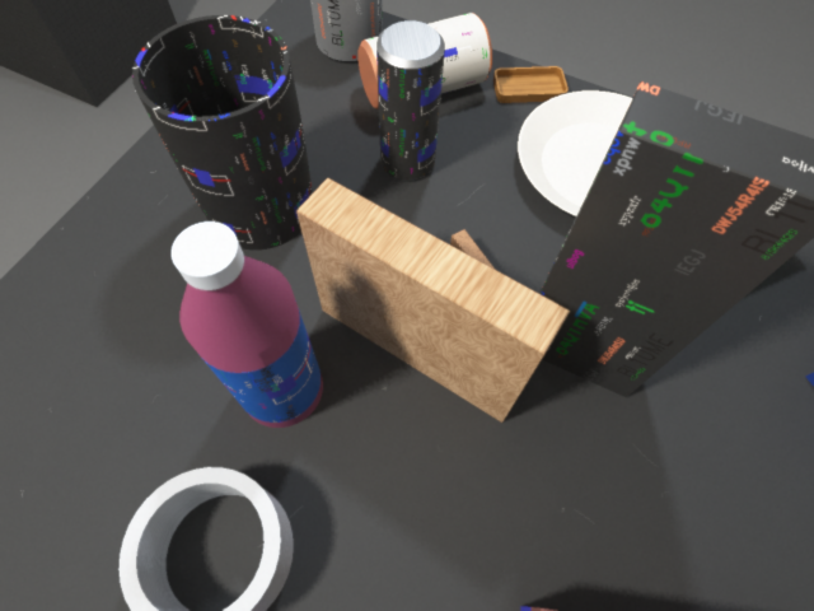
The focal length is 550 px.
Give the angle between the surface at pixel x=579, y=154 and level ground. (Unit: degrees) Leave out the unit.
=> 0
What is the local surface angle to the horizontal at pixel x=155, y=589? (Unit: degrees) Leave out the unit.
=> 90
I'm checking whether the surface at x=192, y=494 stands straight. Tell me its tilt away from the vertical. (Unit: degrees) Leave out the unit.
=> 0
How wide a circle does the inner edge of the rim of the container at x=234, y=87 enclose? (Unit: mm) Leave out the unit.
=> 97
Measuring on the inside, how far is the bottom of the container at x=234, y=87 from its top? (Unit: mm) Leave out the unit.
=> 150
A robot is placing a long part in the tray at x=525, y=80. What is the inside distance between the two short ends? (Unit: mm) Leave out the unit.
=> 69
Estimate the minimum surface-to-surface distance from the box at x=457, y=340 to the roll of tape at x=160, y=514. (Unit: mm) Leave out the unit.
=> 137
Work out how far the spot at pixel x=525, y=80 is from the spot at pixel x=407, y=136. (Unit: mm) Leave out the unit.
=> 198
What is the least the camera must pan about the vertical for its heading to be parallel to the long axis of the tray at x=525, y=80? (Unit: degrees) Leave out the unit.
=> 84
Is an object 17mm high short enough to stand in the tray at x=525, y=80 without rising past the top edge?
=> No.
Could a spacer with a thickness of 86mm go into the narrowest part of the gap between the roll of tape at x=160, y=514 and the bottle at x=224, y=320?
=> No.
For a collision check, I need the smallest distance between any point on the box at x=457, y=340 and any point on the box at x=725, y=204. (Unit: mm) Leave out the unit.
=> 28
